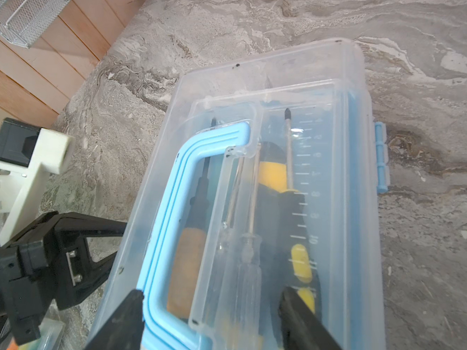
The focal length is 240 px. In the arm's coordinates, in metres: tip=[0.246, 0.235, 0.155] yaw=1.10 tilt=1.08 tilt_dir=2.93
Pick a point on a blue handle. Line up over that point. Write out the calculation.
Blue handle: pixel (178, 346)
Going straight down, the gripper lands at: (280, 312)
Error right in the image ≈ -0.023 m
Error up in the image ≈ -0.015 m
Image right, in the arm's axes = (cos(yaw), sin(yaw)) = (cos(1.10), sin(1.10)) = (0.454, 0.891)
Image up, in the arm's axes = (-sin(yaw), cos(yaw)) = (-0.891, 0.454)
Move = error right × image right + error up × image up = -0.023 × (0.454, 0.891) + (-0.015) × (-0.891, 0.454) = (0.003, -0.027) m
Goal = tip + move = (0.246, 0.235) + (0.003, -0.027) = (0.249, 0.208) m
Length of the move = √(0.003² + (-0.027)²) = 0.027 m
Already lined up (within 0.02 m)? 0.027 ≥ 0.02, so no
